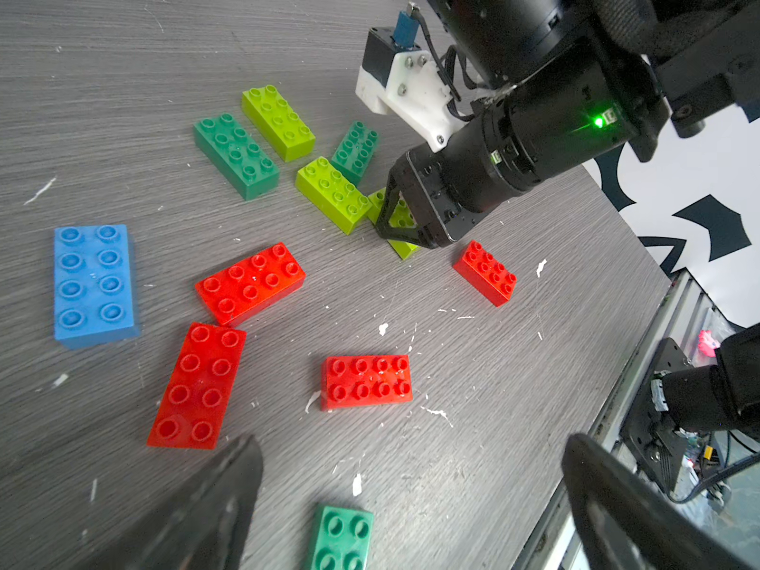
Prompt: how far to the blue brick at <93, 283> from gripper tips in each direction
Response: 17.5 centimetres left / 0.3 centimetres up / 9.5 centimetres forward

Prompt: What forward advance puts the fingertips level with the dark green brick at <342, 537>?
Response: 3.6 centimetres

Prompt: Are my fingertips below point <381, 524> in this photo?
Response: no

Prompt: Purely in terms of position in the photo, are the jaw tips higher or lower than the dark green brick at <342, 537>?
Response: higher

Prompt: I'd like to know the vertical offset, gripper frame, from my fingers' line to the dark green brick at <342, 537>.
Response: 11.9 centimetres down

